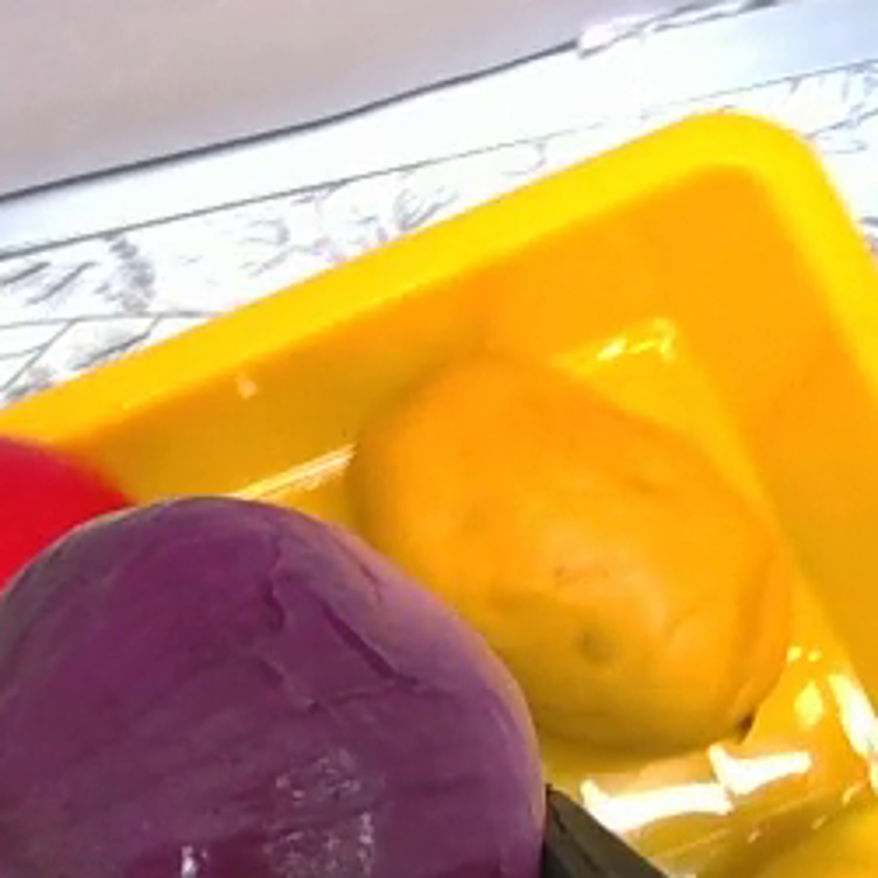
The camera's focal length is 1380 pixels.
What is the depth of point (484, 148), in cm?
32.3
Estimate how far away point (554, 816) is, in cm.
13.5
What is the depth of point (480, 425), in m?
0.249
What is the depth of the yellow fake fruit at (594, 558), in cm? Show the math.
True size ≈ 8.5 cm
Edge pixels: (430, 378), (743, 722)
Apparent size = √((743 - 430)² + (722 - 378)²) = 465 px
Depth = focal length · true size / apparent size = 1380 · 8.5 / 465 = 25.2 cm
